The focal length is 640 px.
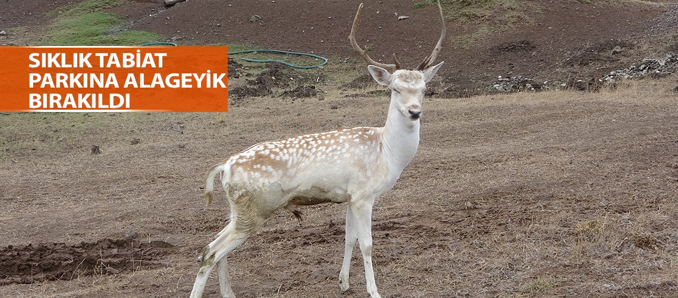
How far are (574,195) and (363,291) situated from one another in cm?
347

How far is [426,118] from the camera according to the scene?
44.5 feet

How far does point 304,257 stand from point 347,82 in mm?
13666

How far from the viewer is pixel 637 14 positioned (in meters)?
23.8

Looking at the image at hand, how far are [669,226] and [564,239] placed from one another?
107cm

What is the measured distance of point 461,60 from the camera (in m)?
21.7

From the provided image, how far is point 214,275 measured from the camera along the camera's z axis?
6.23 m

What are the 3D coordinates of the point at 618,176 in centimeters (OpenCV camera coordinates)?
(365, 36, 844)

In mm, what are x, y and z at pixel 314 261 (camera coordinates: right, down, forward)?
(-247, 1129, 6457)

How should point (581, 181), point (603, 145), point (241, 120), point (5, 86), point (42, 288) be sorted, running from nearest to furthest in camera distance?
1. point (42, 288)
2. point (581, 181)
3. point (603, 145)
4. point (241, 120)
5. point (5, 86)

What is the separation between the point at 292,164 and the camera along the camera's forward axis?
17.5ft

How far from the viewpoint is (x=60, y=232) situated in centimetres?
792

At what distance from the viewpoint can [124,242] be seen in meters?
7.44

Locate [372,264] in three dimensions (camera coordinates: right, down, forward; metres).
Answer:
(0.30, 1.04, 5.84)

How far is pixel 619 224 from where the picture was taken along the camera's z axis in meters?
6.44

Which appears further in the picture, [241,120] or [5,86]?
[5,86]

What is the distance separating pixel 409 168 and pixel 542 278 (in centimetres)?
462

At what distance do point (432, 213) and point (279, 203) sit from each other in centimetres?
287

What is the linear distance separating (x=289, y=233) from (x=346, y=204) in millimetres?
1402

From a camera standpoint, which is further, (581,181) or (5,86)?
(5,86)

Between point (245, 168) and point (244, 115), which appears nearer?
point (245, 168)

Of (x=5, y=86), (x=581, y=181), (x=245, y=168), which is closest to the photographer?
(x=245, y=168)

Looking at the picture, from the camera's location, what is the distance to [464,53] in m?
22.2
